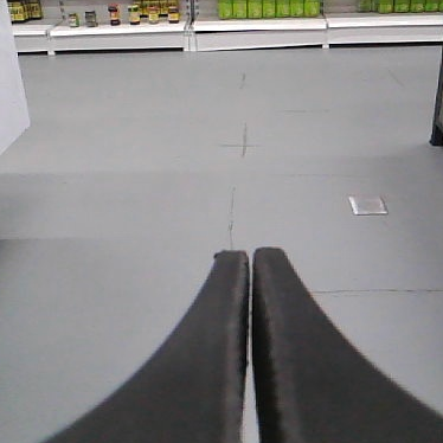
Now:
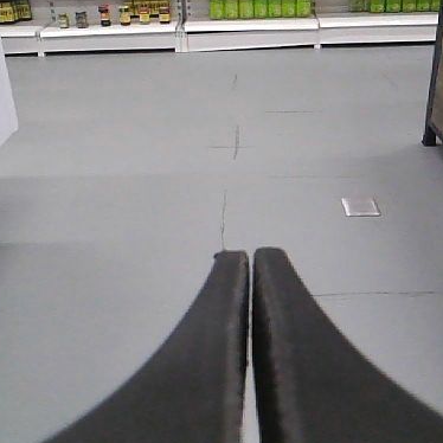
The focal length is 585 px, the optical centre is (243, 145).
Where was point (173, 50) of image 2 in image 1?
[182, 49]
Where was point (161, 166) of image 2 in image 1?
[170, 164]
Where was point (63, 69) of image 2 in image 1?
[73, 67]
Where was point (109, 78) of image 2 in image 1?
[118, 77]
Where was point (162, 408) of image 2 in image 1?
on the gripper
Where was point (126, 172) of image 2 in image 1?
[134, 170]
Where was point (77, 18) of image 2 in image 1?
[87, 17]
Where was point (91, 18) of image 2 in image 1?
[101, 17]
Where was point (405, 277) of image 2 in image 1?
[412, 276]
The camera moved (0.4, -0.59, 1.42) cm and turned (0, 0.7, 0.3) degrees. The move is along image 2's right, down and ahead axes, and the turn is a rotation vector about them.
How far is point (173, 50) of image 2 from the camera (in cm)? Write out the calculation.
Same point in image 1: (182, 49)
Lens distortion: small
Without the rotation = (182, 49) rotated by (0, -0.7, -0.3) degrees = (174, 49)
Disparity in x = 174 - 173 = 1 px, too small to triangulate
Depth ≈ 398.6 cm
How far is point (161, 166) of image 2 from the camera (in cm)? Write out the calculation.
Same point in image 1: (170, 164)
Lens distortion: small
Without the rotation = (170, 164) rotated by (0, -0.7, -0.3) degrees = (163, 164)
Disparity in x = 163 - 161 = 2 px, too small to triangulate
Depth ≈ 235.4 cm
